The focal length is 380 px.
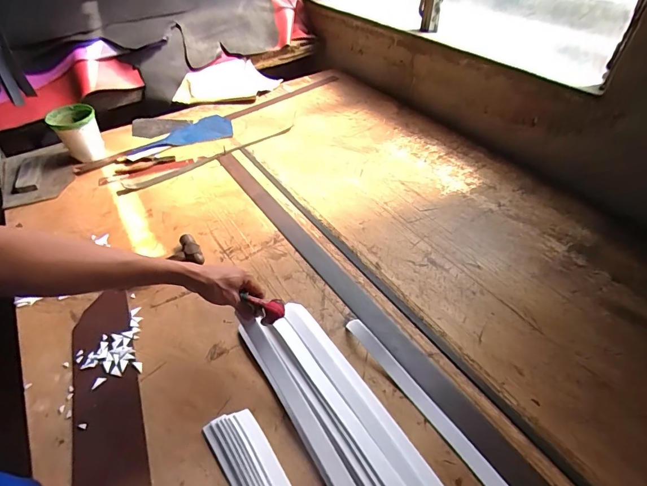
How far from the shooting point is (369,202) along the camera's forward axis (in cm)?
94.1

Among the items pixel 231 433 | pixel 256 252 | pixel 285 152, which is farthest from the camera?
pixel 285 152

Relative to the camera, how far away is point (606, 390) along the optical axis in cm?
59.0

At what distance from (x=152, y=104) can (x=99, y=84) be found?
168mm

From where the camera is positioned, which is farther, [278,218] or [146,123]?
[146,123]

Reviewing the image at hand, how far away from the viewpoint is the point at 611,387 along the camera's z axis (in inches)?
23.32

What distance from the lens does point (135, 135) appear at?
1.227 meters

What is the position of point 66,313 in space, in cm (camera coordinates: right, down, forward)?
(-50.0, 13.7, 73.3)

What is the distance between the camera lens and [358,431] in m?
0.555

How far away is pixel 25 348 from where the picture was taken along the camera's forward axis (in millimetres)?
684

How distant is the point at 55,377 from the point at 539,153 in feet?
3.888

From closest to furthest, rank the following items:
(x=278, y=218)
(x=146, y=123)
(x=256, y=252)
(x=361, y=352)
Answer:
(x=361, y=352), (x=256, y=252), (x=278, y=218), (x=146, y=123)

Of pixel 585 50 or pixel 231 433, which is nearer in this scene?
pixel 231 433

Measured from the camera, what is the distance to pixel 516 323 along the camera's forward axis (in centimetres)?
68.0

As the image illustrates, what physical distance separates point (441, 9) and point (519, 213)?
0.662 meters

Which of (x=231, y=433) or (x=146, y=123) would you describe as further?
(x=146, y=123)

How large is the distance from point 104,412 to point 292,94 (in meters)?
1.193

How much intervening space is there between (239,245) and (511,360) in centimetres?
58.8

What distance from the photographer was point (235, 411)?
59.2cm

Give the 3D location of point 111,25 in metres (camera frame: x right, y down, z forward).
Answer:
(-0.734, -0.752, 1.301)

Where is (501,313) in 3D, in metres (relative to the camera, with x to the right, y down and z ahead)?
(0.331, 0.131, 0.701)

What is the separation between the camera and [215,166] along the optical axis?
109.2 centimetres

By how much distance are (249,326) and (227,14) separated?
1.319 metres
